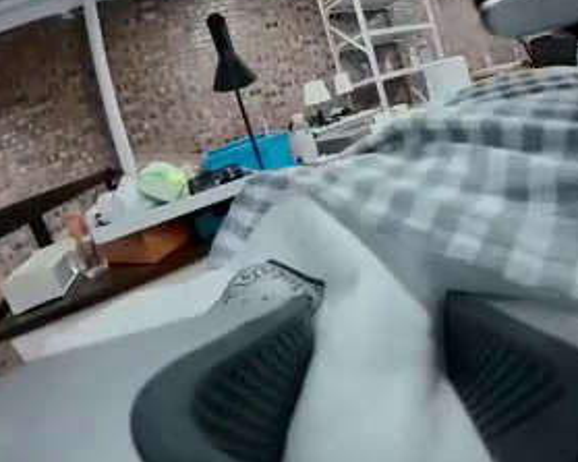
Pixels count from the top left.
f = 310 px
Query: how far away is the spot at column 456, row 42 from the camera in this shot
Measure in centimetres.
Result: The camera is 318.9 centimetres from the spot at column 456, row 42.
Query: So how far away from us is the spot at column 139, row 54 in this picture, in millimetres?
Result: Its depth is about 2363 millimetres.
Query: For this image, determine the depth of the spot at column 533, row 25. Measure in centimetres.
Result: Close to 10.9 centimetres.
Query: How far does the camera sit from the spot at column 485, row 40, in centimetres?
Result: 332.7 centimetres or so.
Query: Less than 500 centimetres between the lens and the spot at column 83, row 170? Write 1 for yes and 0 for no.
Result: 1
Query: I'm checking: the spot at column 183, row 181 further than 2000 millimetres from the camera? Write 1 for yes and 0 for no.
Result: 0
